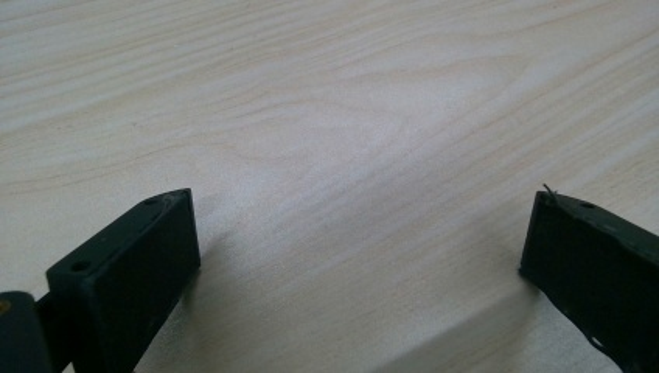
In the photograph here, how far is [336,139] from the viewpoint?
0.118 meters

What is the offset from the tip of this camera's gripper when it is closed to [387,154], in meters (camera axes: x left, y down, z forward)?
(-0.010, -0.018, 0.001)

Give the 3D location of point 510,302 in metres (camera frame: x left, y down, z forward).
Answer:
(-0.051, 0.033, 0.095)

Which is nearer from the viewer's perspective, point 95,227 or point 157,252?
point 157,252

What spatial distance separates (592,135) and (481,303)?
0.244 feet

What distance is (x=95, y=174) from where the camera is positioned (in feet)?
0.369

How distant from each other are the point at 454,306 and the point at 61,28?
0.190 m

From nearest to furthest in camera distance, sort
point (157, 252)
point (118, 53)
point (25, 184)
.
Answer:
point (157, 252) < point (25, 184) < point (118, 53)

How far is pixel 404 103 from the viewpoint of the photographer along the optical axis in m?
0.124

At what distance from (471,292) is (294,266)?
51 millimetres

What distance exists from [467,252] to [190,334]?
0.082 metres

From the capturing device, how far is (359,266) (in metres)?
0.099

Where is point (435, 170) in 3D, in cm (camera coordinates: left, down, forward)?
(-3.5, -0.6, 11.2)

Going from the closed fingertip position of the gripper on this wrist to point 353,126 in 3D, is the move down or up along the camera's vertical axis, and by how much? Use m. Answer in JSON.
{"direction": "up", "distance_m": 0.029}

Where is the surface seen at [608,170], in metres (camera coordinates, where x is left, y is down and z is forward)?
(-0.092, -0.006, 0.111)

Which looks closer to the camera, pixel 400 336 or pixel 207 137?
pixel 400 336

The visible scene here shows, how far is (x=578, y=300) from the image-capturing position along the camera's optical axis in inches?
2.75

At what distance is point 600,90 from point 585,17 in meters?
0.042

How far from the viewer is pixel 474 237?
10.2 centimetres

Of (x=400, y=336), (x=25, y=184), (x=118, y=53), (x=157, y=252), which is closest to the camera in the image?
(x=157, y=252)

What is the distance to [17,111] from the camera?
12.5 cm

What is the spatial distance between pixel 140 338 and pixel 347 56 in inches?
4.59

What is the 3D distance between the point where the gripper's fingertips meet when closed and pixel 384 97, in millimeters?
44

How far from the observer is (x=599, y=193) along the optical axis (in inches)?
4.22

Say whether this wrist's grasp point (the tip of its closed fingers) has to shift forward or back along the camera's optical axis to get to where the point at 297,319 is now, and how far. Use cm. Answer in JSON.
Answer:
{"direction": "back", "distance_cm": 2.1}

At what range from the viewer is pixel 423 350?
9.0 cm

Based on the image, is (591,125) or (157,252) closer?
(157,252)
